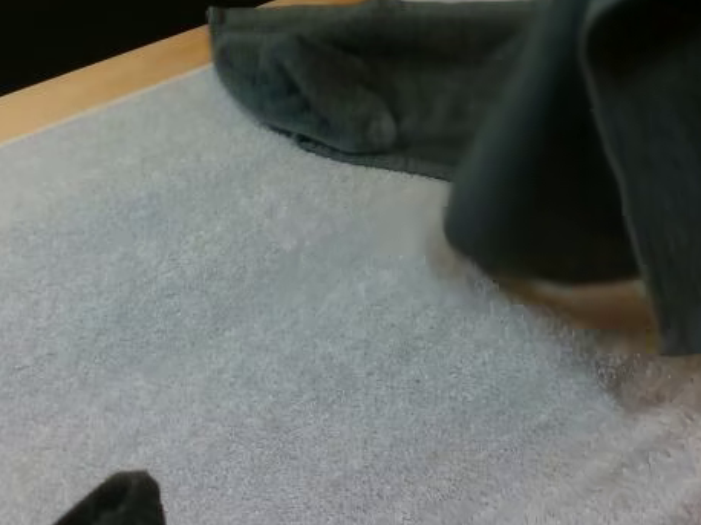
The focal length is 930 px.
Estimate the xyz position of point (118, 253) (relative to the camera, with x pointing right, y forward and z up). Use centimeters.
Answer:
(-14.3, 58.7, 0.5)

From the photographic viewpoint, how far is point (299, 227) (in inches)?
23.74

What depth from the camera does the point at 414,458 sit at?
47.6 cm

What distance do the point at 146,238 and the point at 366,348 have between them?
166 millimetres

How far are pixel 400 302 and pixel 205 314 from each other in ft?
0.375

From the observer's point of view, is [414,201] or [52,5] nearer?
[414,201]

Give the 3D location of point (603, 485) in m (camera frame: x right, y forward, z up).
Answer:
(0.128, 0.462, -0.113)

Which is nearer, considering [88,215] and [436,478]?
[436,478]

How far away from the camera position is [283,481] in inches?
18.44

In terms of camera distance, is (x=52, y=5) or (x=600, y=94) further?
(x=52, y=5)

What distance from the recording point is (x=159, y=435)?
48.9cm

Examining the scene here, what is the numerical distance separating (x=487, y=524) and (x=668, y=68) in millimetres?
230

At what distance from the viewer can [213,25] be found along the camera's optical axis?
76.6 centimetres

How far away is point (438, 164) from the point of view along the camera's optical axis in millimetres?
643

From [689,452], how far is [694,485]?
0.020 metres

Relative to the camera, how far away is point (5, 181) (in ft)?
2.084

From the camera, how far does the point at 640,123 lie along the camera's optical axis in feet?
1.191
